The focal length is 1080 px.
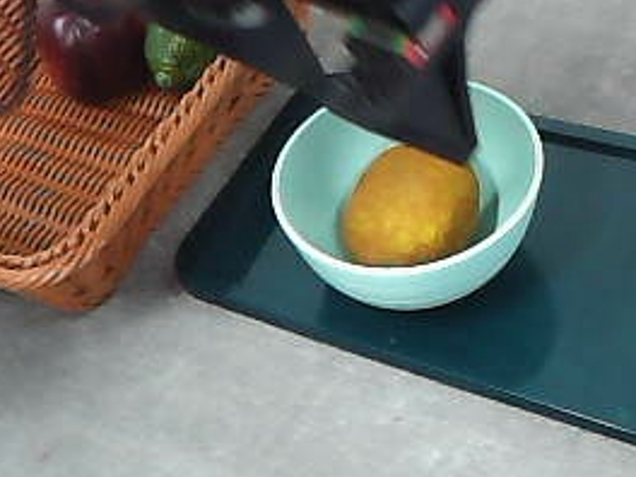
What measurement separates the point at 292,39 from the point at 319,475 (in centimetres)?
17.7

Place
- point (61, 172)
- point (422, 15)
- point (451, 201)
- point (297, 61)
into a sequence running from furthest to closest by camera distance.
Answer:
1. point (61, 172)
2. point (451, 201)
3. point (297, 61)
4. point (422, 15)

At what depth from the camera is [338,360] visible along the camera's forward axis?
19.22 inches

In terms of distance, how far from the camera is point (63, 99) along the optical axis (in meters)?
0.638

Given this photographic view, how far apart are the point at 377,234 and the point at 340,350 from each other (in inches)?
2.26

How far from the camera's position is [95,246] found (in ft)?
1.601

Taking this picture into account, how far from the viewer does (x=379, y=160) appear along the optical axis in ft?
1.646

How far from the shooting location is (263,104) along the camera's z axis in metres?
0.617

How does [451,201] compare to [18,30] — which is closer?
[451,201]

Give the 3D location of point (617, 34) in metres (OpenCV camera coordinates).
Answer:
(0.162, -0.109, 0.599)

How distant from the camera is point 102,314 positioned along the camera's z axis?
1.752 feet

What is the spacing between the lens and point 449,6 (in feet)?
1.224

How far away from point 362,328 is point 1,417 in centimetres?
17.2

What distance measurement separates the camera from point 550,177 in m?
0.535

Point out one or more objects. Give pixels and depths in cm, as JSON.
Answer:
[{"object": "yellow-brown fruit", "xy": [413, 208], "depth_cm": 47.1}, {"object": "bowl", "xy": [311, 198], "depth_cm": 49.7}]

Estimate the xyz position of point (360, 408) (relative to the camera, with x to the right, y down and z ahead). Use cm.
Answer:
(1.8, 7.4, 46.8)

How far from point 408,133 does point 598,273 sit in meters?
0.122
